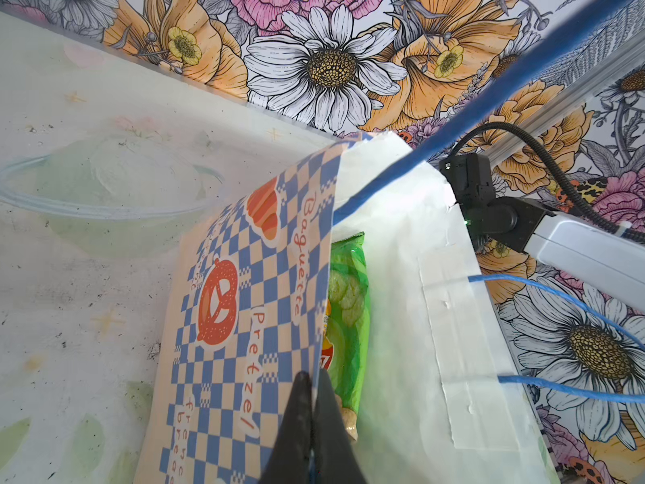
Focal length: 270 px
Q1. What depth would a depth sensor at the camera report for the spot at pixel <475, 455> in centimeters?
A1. 20 cm

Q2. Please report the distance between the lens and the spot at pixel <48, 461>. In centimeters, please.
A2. 24 cm

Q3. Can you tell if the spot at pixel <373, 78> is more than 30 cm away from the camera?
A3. yep

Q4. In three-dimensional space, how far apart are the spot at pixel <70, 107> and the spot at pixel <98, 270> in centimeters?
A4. 25 cm

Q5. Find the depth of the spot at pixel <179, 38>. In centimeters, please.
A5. 48 cm

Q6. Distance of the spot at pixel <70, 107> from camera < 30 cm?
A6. nope

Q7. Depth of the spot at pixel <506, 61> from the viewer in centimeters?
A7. 60 cm

